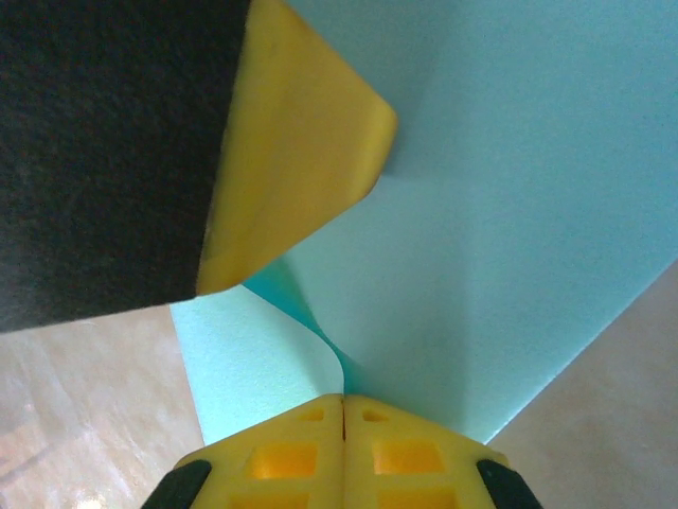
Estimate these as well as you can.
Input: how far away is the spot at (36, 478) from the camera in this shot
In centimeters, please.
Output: 19.4 centimeters
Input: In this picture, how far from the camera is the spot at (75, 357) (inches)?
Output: 6.1 inches
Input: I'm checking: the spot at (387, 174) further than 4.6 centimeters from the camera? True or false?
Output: true
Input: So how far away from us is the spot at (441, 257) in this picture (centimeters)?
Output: 7.8 centimeters
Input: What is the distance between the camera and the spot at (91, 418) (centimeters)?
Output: 15.7 centimeters
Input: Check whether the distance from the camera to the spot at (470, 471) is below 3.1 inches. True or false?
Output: true
